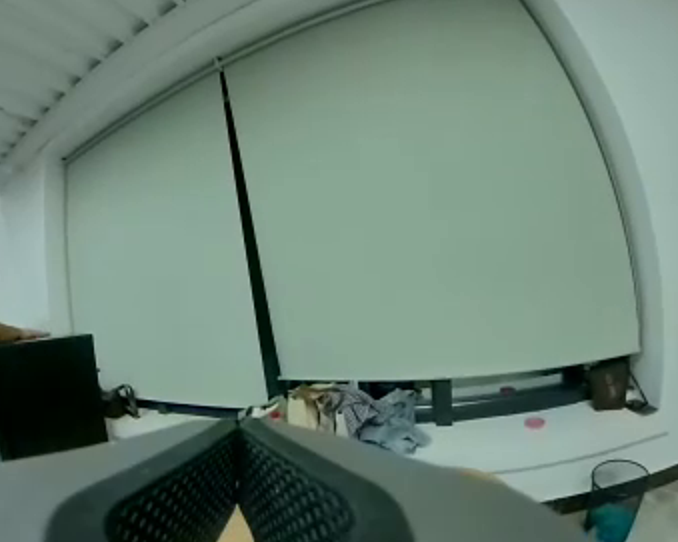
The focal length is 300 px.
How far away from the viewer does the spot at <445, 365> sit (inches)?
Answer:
53.0in
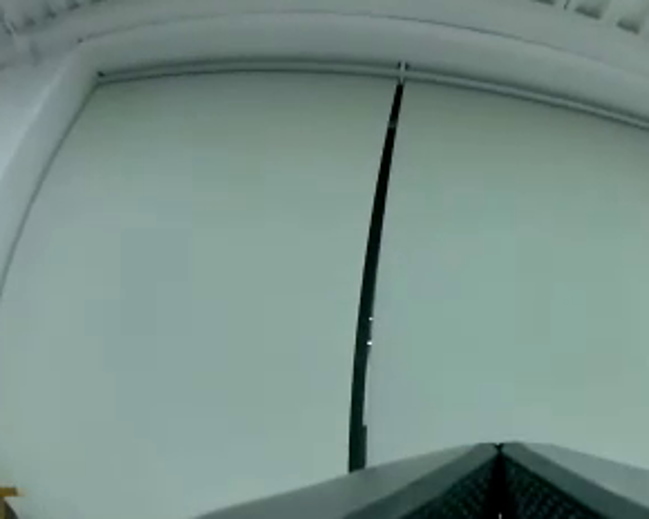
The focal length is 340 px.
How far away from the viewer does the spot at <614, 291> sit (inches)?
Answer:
35.1in
